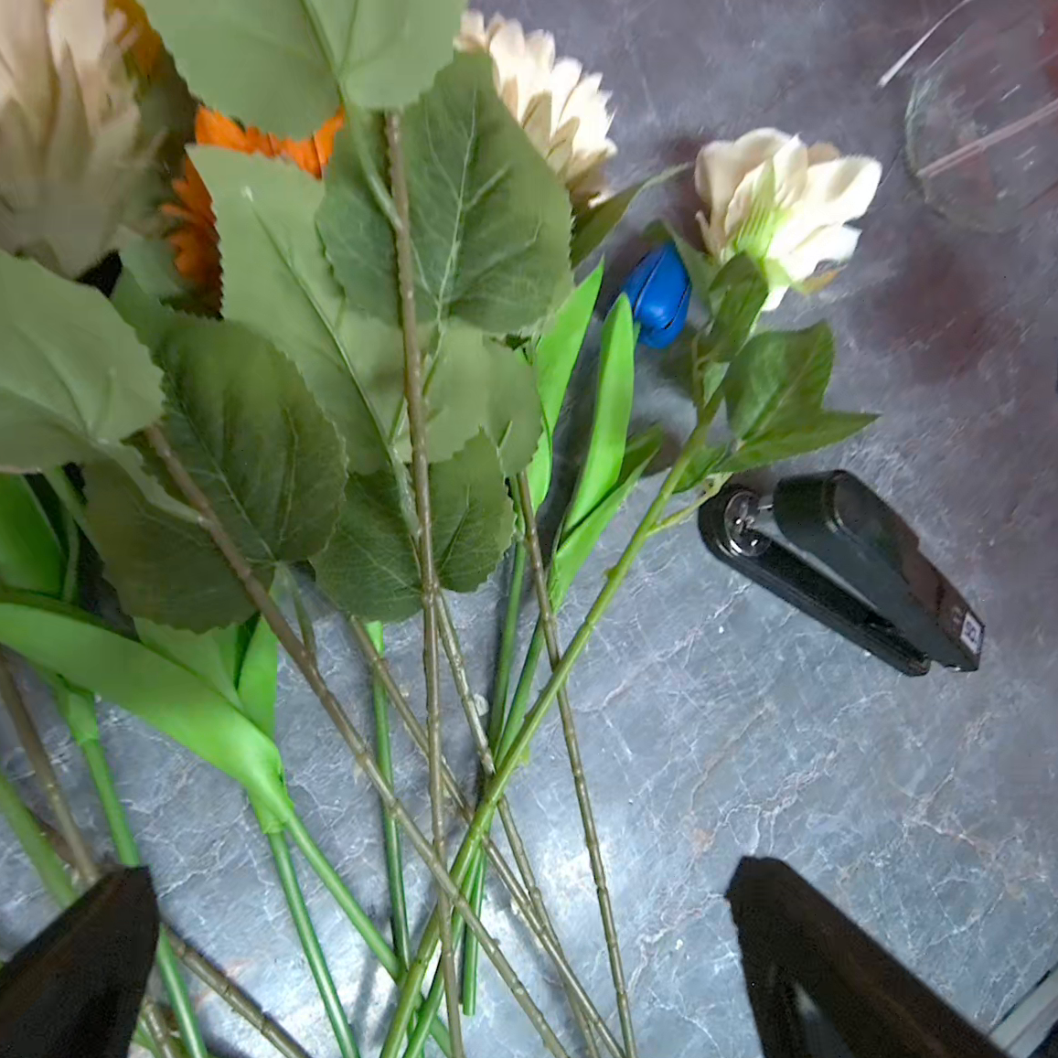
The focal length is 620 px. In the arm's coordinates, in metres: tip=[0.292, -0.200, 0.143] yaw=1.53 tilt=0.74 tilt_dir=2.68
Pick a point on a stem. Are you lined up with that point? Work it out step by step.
Stem: at (583, 797)
Spot straight below the gripper: (314, 769)
Error right in the picture: about 0.093 m
Error up in the picture: about -0.010 m
Picture right, in the arm's axes = (cos(yaw), sin(yaw)) = (cos(1.53), sin(1.53)) = (0.041, 0.999)
Picture up, in the arm's axes = (-sin(yaw), cos(yaw)) = (-0.999, 0.041)
Move = error right * picture right + error up * picture up = 0.093 * (0.041, 0.999) + (-0.010) * (-0.999, 0.041) = (0.014, 0.092) m
Goal = tip + move = (0.292, -0.200) + (0.014, 0.092) = (0.306, -0.108) m
Length of the move = sqrt(0.014^2 + 0.092^2) = 0.093 m
Lined up (within 0.02 m)? 0.093 >= 0.02, so no
